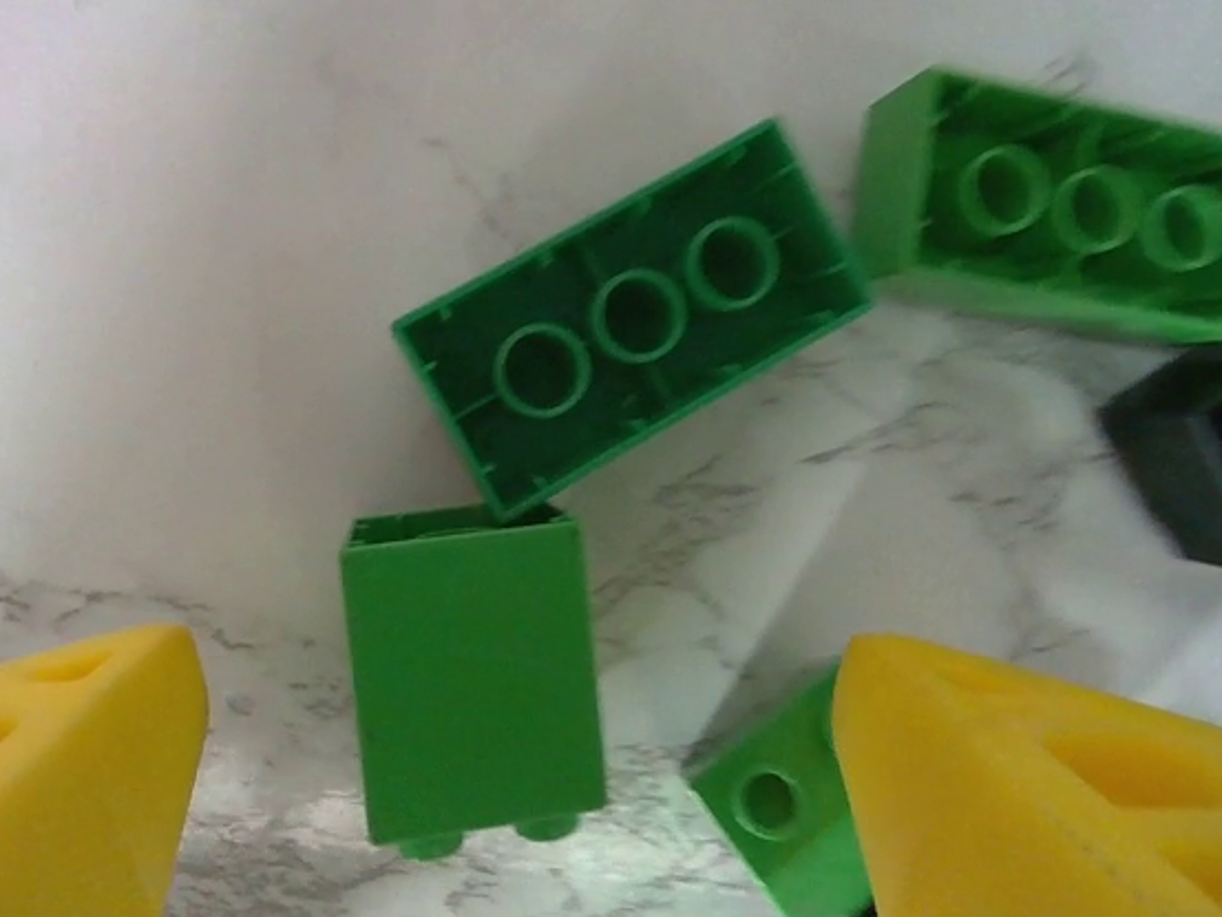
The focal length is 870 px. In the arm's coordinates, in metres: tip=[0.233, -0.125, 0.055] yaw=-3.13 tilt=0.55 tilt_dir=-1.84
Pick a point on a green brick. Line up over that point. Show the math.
Green brick: at (471, 686)
Spot straight below the gripper: (501, 638)
Error right in the image ≈ -0.004 m
Error up in the image ≈ -0.006 m
Image right, in the arm's axes = (cos(yaw), sin(yaw)) = (cos(-3.13), sin(-3.13)) = (-1.000, -0.012)
Image up, in the arm's axes = (-sin(yaw), cos(yaw)) = (0.012, -1.000)
Move = error right * image right + error up * image up = -0.004 * (-1.000, -0.012) + (-0.006) * (0.012, -1.000) = (0.004, 0.006) m
Target = tip + move = (0.233, -0.125) + (0.004, 0.006) = (0.237, -0.119) m
Length of the move = sqrt(0.004^2 + 0.006^2) = 0.007 m
Lined up already (within 0.02 m)? 0.007 < 0.02, so yes
